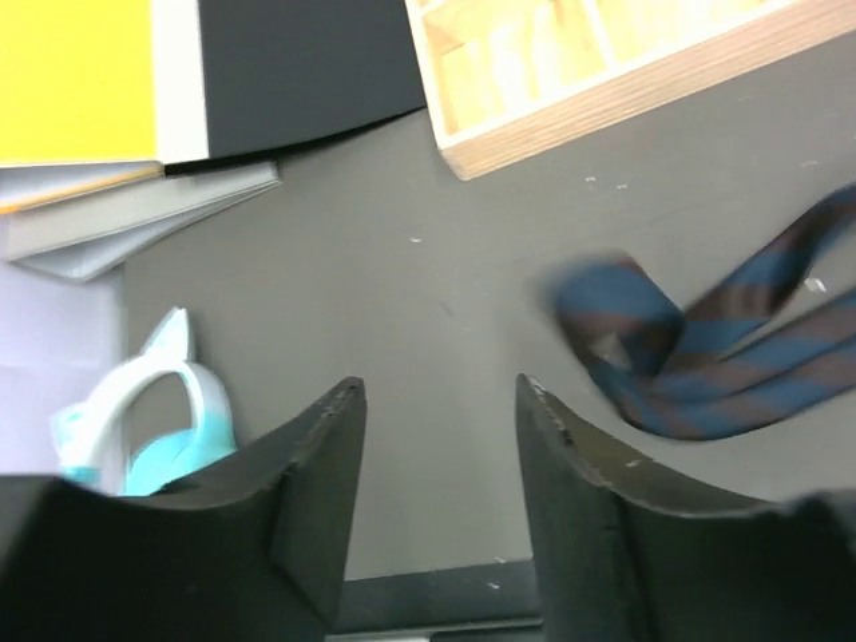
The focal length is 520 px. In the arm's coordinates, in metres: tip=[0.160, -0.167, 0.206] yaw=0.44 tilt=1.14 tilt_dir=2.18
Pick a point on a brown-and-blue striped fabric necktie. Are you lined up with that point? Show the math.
Brown-and-blue striped fabric necktie: pixel (685, 387)
Going straight down, the gripper lands at: (555, 421)
Gap right in the picture ≈ 0.075 m
Gap up in the picture ≈ 0.017 m
Picture right, in the arm's axes = (cos(yaw), sin(yaw)) = (cos(0.44), sin(0.44)) = (0.905, 0.426)
Picture up, in the arm's axes = (-sin(yaw), cos(yaw)) = (-0.426, 0.905)
Move = gap right × picture right + gap up × picture up = 0.075 × (0.905, 0.426) + 0.017 × (-0.426, 0.905) = (0.061, 0.047) m
New position = tip + move = (0.160, -0.167) + (0.061, 0.047) = (0.221, -0.120) m
Length of the move = √(0.061² + 0.047²) = 0.077 m
Lined up (within 0.02 m)? 0.077 ≥ 0.02, so no
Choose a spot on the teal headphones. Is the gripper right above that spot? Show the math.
Teal headphones: pixel (84, 428)
Going straight down, the gripper lands at: (555, 421)
Gap right in the picture ≈ -0.409 m
Gap up in the picture ≈ 0.000 m
Picture right, in the arm's axes = (cos(yaw), sin(yaw)) = (cos(0.44), sin(0.44)) = (0.905, 0.426)
Picture up, in the arm's axes = (-sin(yaw), cos(yaw)) = (-0.426, 0.905)
Move = gap right × picture right + gap up × picture up = -0.409 × (0.905, 0.426) + 0.000 × (-0.426, 0.905) = (-0.370, -0.174) m
New position = tip + move = (0.160, -0.167) + (-0.370, -0.174) = (-0.210, -0.341) m
Length of the move = √((-0.370)² + (-0.174)²) = 0.409 m
Lined up (within 0.02 m)? 0.409 ≥ 0.02, so no
